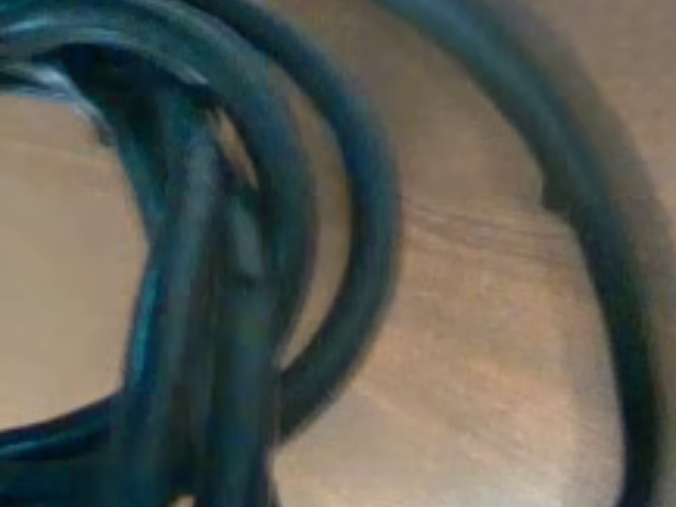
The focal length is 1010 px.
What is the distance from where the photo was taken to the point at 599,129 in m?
0.501

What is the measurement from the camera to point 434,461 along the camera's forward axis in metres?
0.569

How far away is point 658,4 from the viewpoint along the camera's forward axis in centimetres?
48.3

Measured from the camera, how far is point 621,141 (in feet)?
1.593

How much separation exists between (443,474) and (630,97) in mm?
221

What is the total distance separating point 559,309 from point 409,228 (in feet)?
0.515

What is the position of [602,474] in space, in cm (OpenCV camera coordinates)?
(11.8, 10.0, 45.5)

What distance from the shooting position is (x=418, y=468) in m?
0.585

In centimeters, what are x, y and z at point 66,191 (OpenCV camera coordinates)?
(-24.2, -5.5, 89.4)

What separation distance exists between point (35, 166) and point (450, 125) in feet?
1.381

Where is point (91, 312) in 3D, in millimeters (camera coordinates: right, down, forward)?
(-227, 55, 915)

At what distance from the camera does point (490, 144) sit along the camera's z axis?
0.580 m

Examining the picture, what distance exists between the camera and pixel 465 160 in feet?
1.969

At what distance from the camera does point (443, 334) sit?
0.587 metres

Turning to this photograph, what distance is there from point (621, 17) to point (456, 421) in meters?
0.222

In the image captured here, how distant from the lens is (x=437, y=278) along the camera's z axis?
60.0 centimetres
